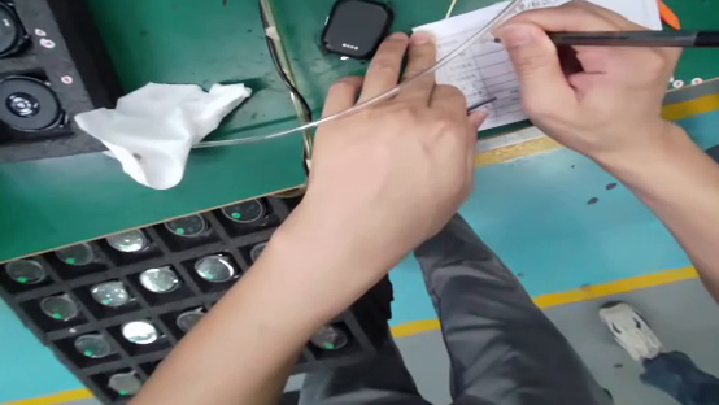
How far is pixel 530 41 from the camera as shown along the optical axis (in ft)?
0.624

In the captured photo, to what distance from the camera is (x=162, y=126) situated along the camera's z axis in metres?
0.255

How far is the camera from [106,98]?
0.830 ft

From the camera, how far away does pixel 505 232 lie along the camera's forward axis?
121.1cm

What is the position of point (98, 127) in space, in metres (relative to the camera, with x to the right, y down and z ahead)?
(-0.154, -0.059, 0.241)

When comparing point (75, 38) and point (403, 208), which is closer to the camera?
point (403, 208)

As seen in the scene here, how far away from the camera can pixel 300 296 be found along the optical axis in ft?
0.695

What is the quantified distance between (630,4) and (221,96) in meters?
0.260

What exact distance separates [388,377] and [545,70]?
61.0 cm

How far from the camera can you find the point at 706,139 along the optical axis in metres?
0.982

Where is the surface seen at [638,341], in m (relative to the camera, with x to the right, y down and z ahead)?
(0.786, 0.493, 1.346)

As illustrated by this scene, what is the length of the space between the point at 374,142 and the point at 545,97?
9.6cm

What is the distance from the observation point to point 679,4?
0.223 metres

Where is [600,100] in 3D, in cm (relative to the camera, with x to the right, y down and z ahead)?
(11.9, -6.6, 19.5)

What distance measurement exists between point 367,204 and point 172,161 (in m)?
0.138

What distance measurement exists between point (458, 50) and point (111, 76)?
228mm

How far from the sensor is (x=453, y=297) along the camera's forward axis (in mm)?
773

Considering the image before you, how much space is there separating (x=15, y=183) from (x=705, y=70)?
51.0 centimetres

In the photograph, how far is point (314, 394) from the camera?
2.195 ft
